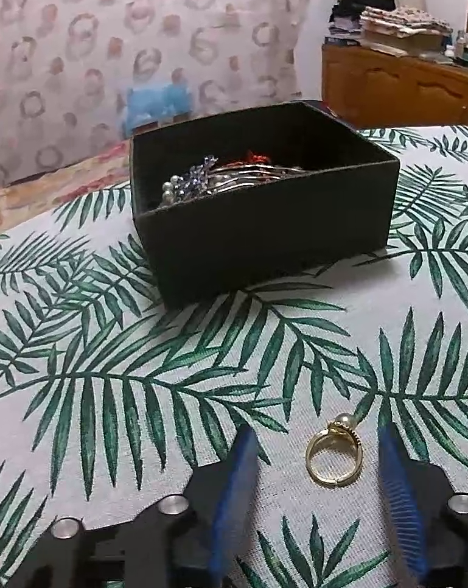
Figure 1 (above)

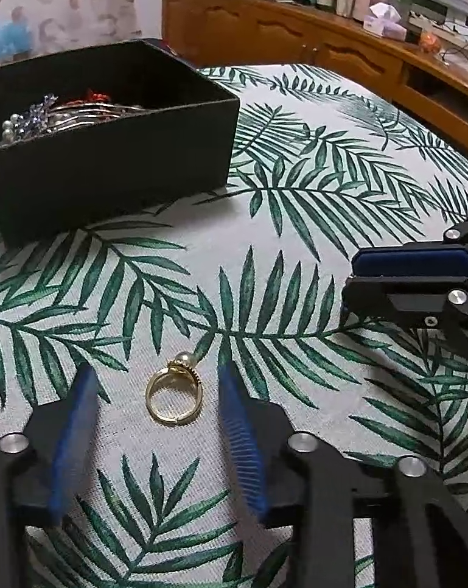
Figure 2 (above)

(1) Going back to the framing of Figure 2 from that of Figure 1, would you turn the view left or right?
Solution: right
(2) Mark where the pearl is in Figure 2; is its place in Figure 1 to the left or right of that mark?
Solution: right
